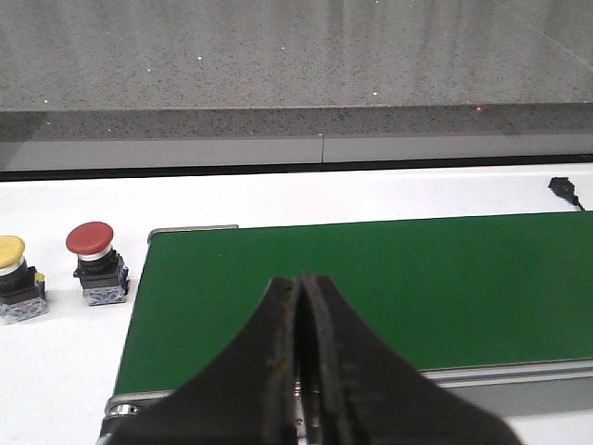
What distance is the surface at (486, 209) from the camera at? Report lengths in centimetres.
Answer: It's 54.2cm away.
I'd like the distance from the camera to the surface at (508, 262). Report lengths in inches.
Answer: The camera is 14.8in from the surface at (508, 262).
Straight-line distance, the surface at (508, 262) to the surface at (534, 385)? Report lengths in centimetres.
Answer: It comes to 9.5cm.
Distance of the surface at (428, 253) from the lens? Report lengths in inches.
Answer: 15.1in or so.
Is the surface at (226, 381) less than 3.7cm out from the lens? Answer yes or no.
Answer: No
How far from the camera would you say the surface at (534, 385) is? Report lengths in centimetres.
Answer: Close to 32.6cm.
